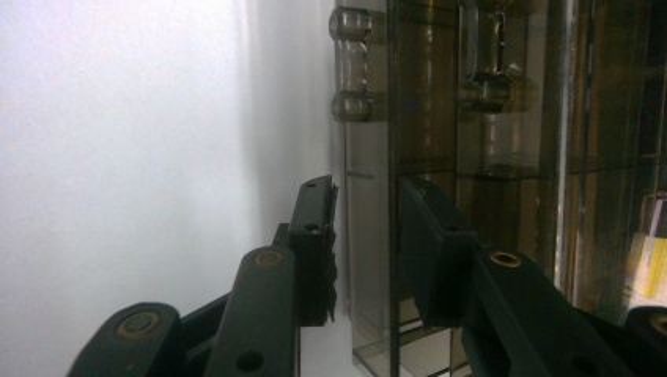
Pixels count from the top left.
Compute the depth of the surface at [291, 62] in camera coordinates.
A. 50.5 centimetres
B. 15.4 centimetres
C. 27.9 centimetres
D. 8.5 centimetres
B
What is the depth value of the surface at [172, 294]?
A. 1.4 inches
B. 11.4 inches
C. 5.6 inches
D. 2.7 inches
C
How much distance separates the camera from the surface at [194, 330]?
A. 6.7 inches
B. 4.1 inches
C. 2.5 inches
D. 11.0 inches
C
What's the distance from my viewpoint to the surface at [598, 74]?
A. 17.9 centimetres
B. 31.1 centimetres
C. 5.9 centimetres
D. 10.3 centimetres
A
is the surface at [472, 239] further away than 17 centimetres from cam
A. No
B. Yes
A
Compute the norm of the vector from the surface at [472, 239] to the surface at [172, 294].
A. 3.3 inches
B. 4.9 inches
B
